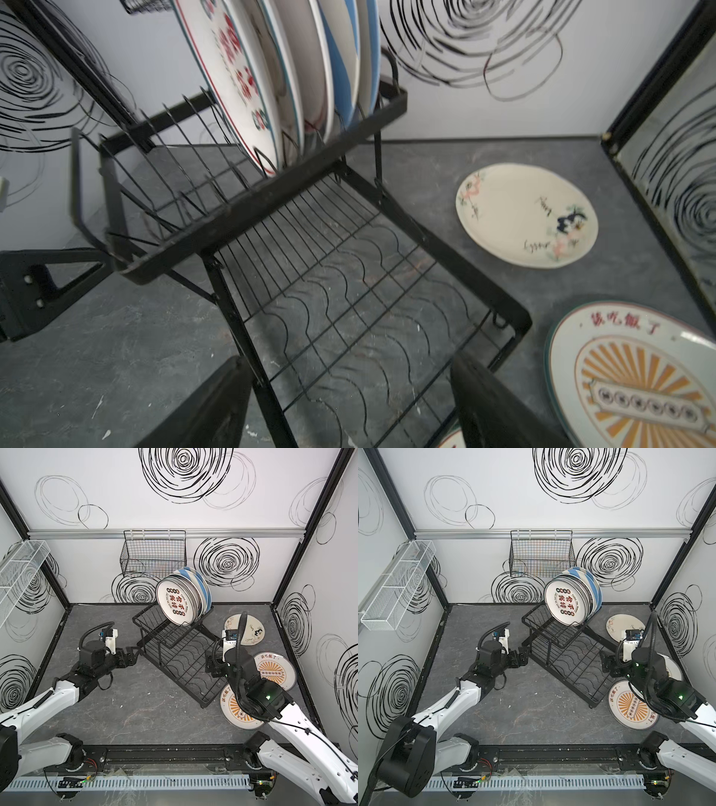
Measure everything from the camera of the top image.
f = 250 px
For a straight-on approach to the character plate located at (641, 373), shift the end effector 12.8 inches to the right and 6.9 inches down.
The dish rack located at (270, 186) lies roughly 5.4 inches from the fingertips.
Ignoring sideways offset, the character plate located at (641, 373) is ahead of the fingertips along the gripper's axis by 4.4 inches.
